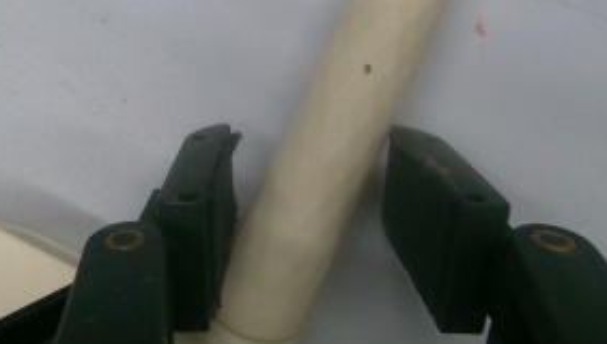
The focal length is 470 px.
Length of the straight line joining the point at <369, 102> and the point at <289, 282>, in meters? About 0.046 m.
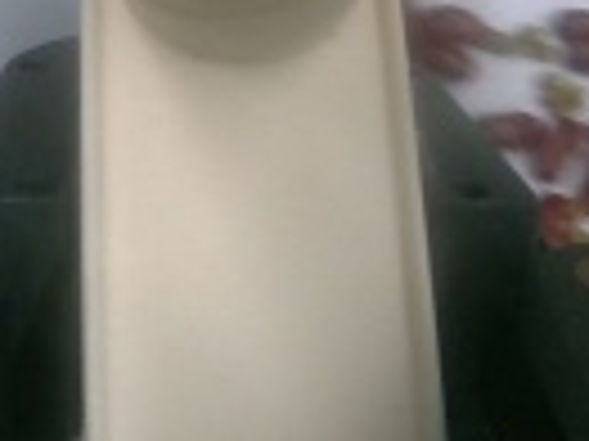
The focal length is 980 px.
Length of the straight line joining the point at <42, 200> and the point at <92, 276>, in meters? About 0.008 m.
